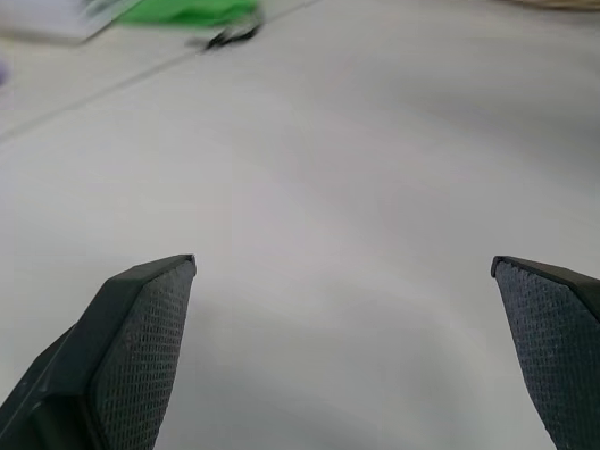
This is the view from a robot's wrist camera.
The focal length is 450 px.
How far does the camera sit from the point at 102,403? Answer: about 6.1 centimetres
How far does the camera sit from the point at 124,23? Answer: about 33.9 centimetres
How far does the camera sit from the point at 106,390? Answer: about 6.2 centimetres
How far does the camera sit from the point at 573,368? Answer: about 7.3 centimetres
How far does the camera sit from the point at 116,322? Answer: about 6.8 centimetres
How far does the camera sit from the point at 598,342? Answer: about 6.7 centimetres
